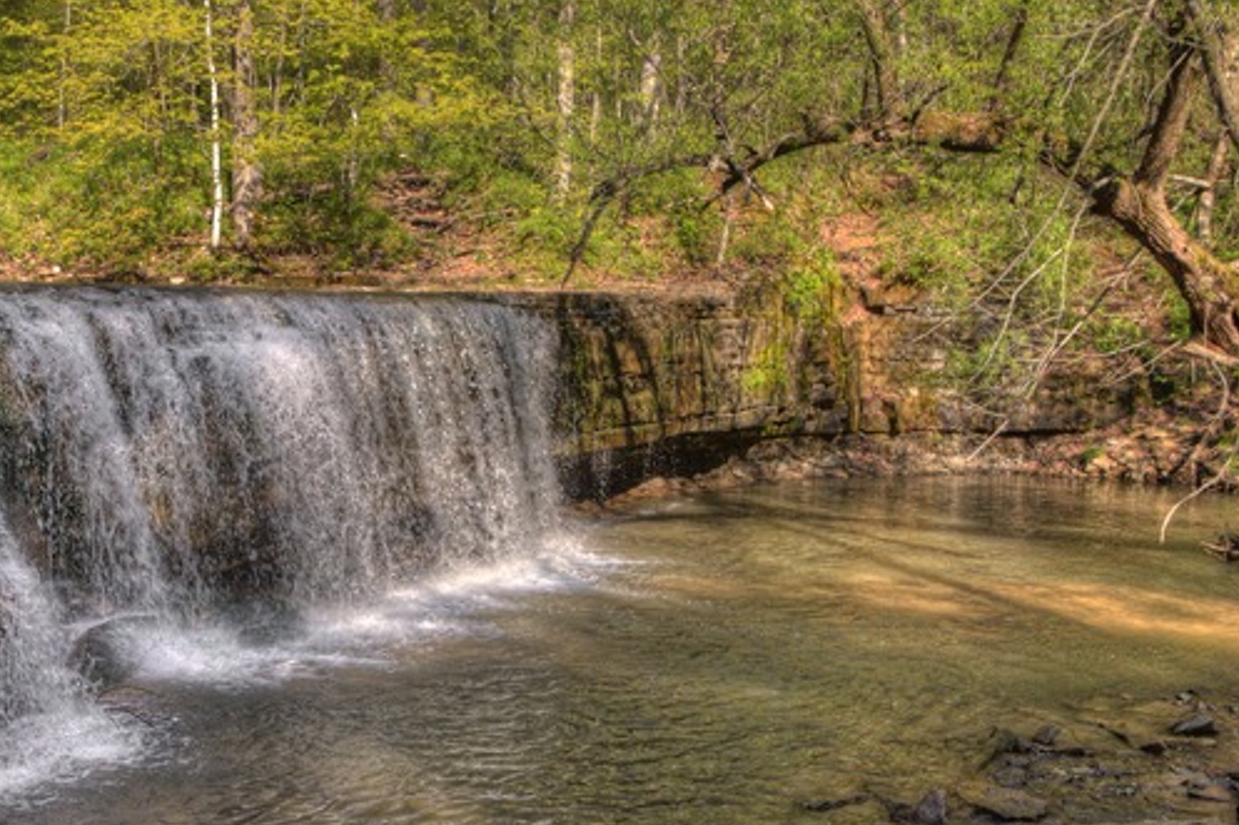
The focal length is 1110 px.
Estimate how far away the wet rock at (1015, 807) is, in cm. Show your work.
Endpoints: (972, 801), (1049, 809)
Actual span ≈ 36.6 cm
Span in pixels = √((1049 − 972)² + (809 − 801)²) = 77 px
Depth = focal length × actual span ÷ span in pixels = 1110 × 36.6 ÷ 77 = 527.6 cm
